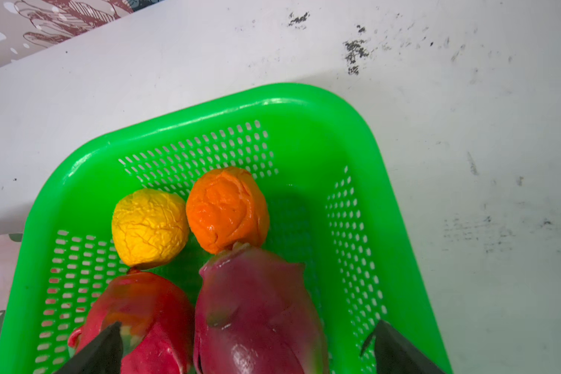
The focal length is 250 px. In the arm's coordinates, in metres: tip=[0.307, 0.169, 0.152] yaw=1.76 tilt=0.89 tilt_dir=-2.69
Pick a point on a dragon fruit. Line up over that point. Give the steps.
Dragon fruit: pixel (261, 344)
Spot straight below the gripper: (271, 325)
Offset right in the image ≈ -0.005 m
Offset up in the image ≈ -0.008 m
Image right, in the arm's axes = (cos(yaw), sin(yaw)) = (cos(1.76), sin(1.76)) = (-0.188, 0.982)
Image up, in the arm's axes = (-sin(yaw), cos(yaw)) = (-0.982, -0.188)
Move = offset right · image right + offset up · image up = -0.005 · (-0.188, 0.982) + (-0.008) · (-0.982, -0.188) = (0.009, -0.003) m
Target = tip + move = (0.307, 0.169) + (0.009, -0.003) = (0.316, 0.166) m
Distance to move = √(0.009² + (-0.003)²) = 0.009 m
Lined up before the move (within 0.02 m)? 0.009 < 0.02, so yes
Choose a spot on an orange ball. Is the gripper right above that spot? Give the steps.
Orange ball: pixel (226, 207)
Spot straight below the gripper: (271, 325)
Offset right in the image ≈ -0.037 m
Offset up in the image ≈ 0.072 m
Image right, in the arm's axes = (cos(yaw), sin(yaw)) = (cos(1.76), sin(1.76)) = (-0.188, 0.982)
Image up, in the arm's axes = (-sin(yaw), cos(yaw)) = (-0.982, -0.188)
Move = offset right · image right + offset up · image up = -0.037 · (-0.188, 0.982) + 0.072 · (-0.982, -0.188) = (-0.064, -0.050) m
Target = tip + move = (0.307, 0.169) + (-0.064, -0.050) = (0.243, 0.119) m
Distance to move = √((-0.064)² + (-0.050)²) = 0.081 m
Lined up (within 0.02 m)? 0.081 ≥ 0.02, so no
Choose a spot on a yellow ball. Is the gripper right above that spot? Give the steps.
Yellow ball: pixel (149, 226)
Spot straight below the gripper: (271, 325)
Offset right in the image ≈ -0.108 m
Offset up in the image ≈ 0.065 m
Image right, in the arm's axes = (cos(yaw), sin(yaw)) = (cos(1.76), sin(1.76)) = (-0.188, 0.982)
Image up, in the arm's axes = (-sin(yaw), cos(yaw)) = (-0.982, -0.188)
Move = offset right · image right + offset up · image up = -0.108 · (-0.188, 0.982) + 0.065 · (-0.982, -0.188) = (-0.044, -0.118) m
Target = tip + move = (0.307, 0.169) + (-0.044, -0.118) = (0.263, 0.051) m
Distance to move = √((-0.044)² + (-0.118)²) = 0.126 m
Lined up (within 0.02 m)? 0.126 ≥ 0.02, so no
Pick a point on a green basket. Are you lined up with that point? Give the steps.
Green basket: pixel (286, 131)
Spot straight below the gripper: (271, 325)
Offset right in the image ≈ 0.012 m
Offset up in the image ≈ 0.126 m
Image right, in the arm's axes = (cos(yaw), sin(yaw)) = (cos(1.76), sin(1.76)) = (-0.188, 0.982)
Image up, in the arm's axes = (-sin(yaw), cos(yaw)) = (-0.982, -0.188)
Move = offset right · image right + offset up · image up = 0.012 · (-0.188, 0.982) + 0.126 · (-0.982, -0.188) = (-0.126, -0.012) m
Target = tip + move = (0.307, 0.169) + (-0.126, -0.012) = (0.181, 0.157) m
Distance to move = √((-0.126)² + (-0.012)²) = 0.127 m
Lined up (within 0.02 m)? 0.127 ≥ 0.02, so no
